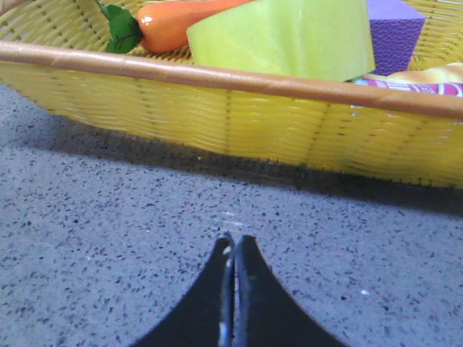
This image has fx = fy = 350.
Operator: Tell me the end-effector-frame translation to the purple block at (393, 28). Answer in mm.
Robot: 128 millimetres right, 73 millimetres up, 202 millimetres forward
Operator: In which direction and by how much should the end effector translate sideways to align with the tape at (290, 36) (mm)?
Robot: 29 millimetres right
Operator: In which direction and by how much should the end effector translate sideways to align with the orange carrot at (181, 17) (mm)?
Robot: 44 millimetres left
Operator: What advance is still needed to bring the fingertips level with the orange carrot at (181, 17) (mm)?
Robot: 244 millimetres
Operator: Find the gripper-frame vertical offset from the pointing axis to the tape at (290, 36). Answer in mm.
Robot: 69 millimetres up
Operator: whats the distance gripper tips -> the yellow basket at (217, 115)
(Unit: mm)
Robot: 89 millimetres
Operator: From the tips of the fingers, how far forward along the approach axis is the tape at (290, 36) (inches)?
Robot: 3.6 inches
